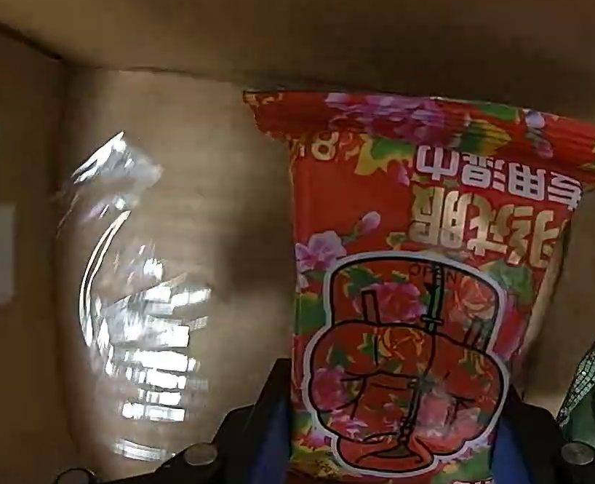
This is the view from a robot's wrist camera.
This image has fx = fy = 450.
lens-to-point at (491, 455) distance - 8.8 centimeters.
estimated 3D distance, the point at (38, 67) to the point at (142, 162) - 5.1 centimeters.
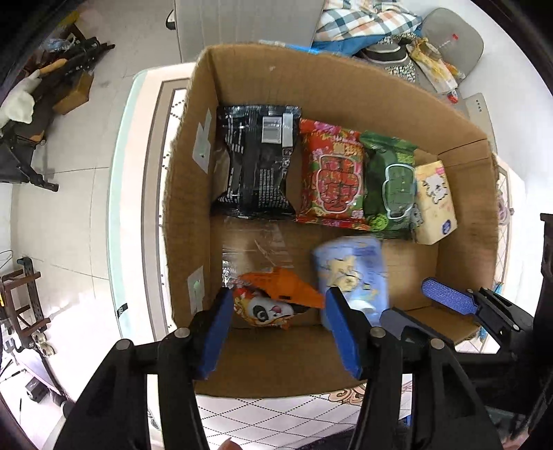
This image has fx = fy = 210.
lens-to-point at (264, 262) distance - 22.2 centimeters.
estimated 3D distance, the point at (357, 73) to the point at (419, 339) - 19.6 centimeters.
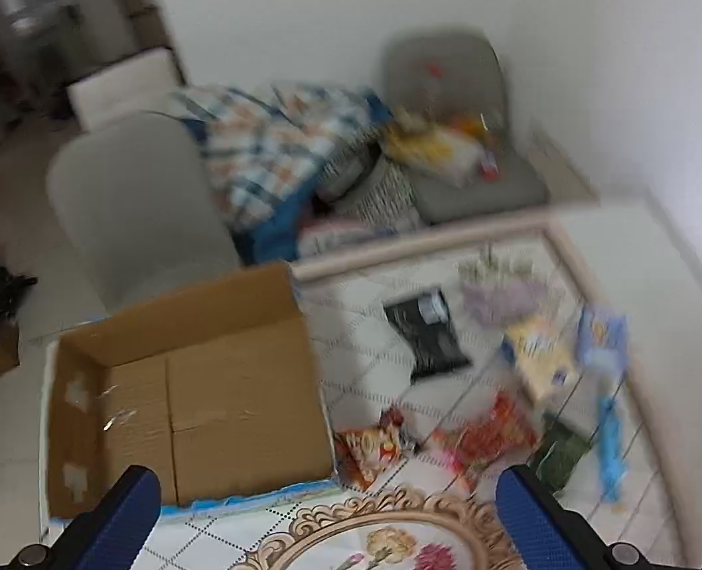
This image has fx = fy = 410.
lens-to-point at (590, 278) distance - 55.9 centimeters.
estimated 3D distance, the point at (145, 328) to the point at (590, 278) - 65.0 centimeters.
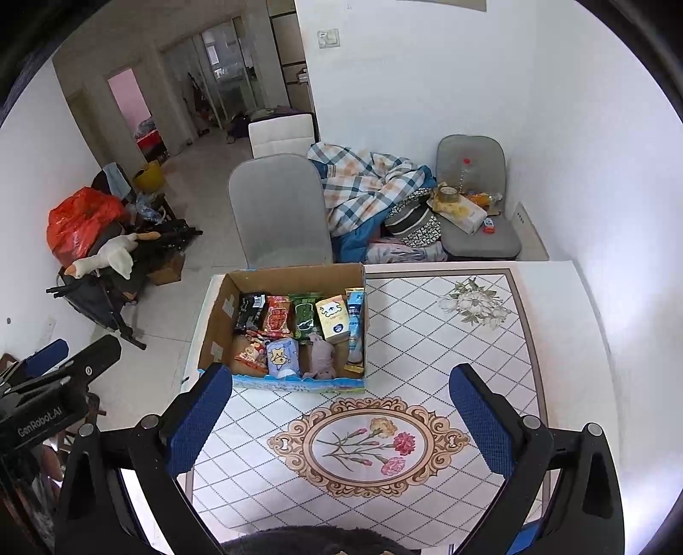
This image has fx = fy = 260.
lens-to-point at (441, 161) distance - 111.0 centimeters.
estimated 3D distance, the point at (373, 288) to the point at (360, 300) - 13.6 centimeters.
